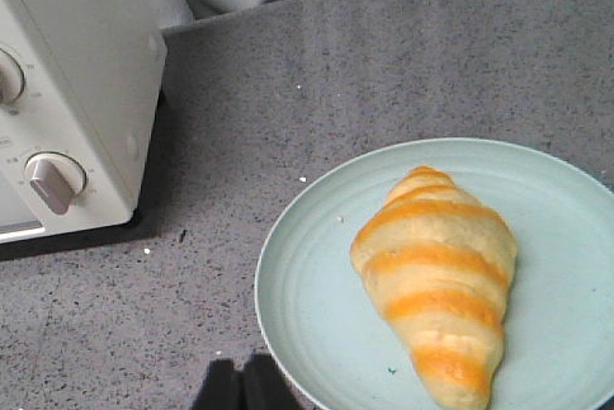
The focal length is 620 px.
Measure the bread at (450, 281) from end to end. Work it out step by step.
Physical size ≈ 11.3 cm
Endpoints: (393, 189), (500, 360)
Apparent size = √((500 - 393)² + (360 - 189)²) = 202 px
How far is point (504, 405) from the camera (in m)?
0.294
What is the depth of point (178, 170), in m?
0.486
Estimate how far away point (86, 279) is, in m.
0.431
